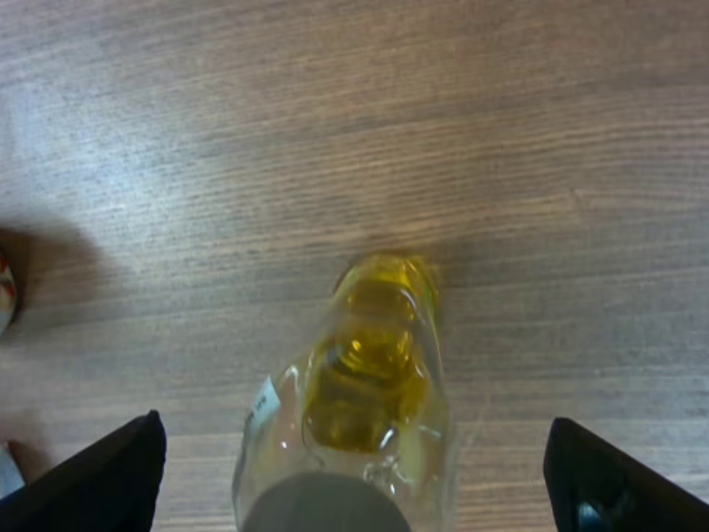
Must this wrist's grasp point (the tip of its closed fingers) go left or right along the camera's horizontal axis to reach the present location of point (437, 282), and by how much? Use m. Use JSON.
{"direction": "right", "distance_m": 0.037}

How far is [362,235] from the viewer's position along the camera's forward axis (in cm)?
21.1

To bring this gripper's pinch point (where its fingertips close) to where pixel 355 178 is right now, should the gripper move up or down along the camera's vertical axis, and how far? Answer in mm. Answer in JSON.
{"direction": "up", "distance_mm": 73}

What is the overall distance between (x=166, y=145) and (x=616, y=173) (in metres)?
0.193

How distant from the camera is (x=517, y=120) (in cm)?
19.3

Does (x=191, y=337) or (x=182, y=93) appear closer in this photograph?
(x=182, y=93)

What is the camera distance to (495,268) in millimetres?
206

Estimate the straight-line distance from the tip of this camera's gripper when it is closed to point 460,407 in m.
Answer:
0.138

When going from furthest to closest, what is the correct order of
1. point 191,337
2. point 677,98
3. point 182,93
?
1. point 191,337
2. point 182,93
3. point 677,98

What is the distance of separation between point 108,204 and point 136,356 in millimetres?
76

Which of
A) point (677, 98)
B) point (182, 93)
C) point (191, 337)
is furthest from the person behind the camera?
point (191, 337)

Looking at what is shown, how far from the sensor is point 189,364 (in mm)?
234

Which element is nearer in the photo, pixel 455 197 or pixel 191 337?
pixel 455 197

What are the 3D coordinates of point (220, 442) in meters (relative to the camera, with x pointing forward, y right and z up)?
(0.241, -0.067, -0.089)

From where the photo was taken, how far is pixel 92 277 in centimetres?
23.2

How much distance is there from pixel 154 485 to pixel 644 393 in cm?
20.2

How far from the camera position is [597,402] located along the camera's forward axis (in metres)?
0.211

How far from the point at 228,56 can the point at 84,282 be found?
0.422 ft

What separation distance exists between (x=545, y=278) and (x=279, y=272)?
0.117 metres

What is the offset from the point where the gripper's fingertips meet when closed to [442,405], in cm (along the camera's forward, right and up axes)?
(12.3, 4.0, -2.9)

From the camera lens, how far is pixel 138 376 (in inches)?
9.43

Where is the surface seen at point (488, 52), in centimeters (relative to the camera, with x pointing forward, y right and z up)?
(19.0, 5.3, 8.5)

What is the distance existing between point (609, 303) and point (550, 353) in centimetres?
3.3

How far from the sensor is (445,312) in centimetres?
21.2

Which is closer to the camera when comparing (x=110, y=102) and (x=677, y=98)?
(x=677, y=98)

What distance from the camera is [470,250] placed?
20.6 centimetres

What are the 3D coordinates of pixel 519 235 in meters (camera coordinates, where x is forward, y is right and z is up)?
(0.202, 0.069, 0.013)
